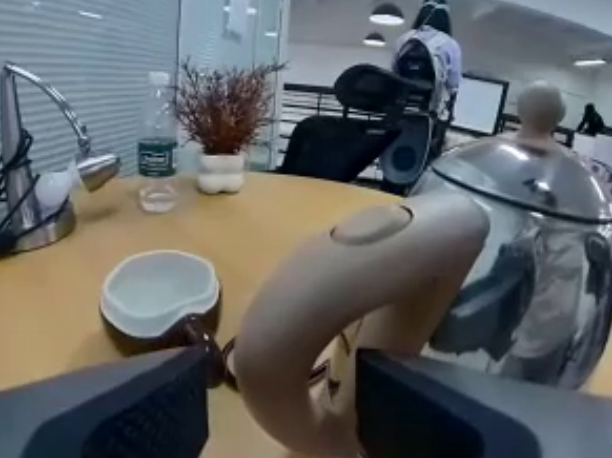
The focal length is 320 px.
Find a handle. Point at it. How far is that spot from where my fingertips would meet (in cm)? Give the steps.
Where the fingertips would meet: pixel (305, 350), depth ≈ 11.0 cm
Handle: pixel (388, 272), depth ≈ 9.4 cm
Ahead = object depth - fingertip depth = 9.4 - 11.0 = -1.6 cm
Right of the fingertips ≈ 2.4 cm
Down from the fingertips ≈ -3.2 cm
Distance = √(ahead² + right² + down²) = √((-1.6)² + 2.4² + (-3.2)²) = 4.3 cm
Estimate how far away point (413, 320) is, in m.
0.086
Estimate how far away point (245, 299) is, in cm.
32.7
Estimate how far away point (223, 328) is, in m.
0.280
